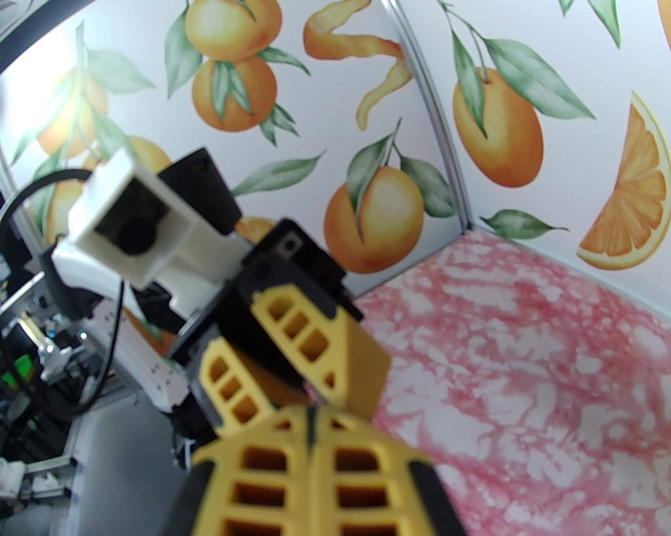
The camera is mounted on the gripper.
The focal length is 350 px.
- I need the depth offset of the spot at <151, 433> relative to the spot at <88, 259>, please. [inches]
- around 12.4in
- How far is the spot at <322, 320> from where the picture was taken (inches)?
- around 4.8in
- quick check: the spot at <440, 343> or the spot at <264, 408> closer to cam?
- the spot at <264, 408>
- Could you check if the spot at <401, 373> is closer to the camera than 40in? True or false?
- true
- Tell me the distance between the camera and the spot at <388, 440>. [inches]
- around 2.6in
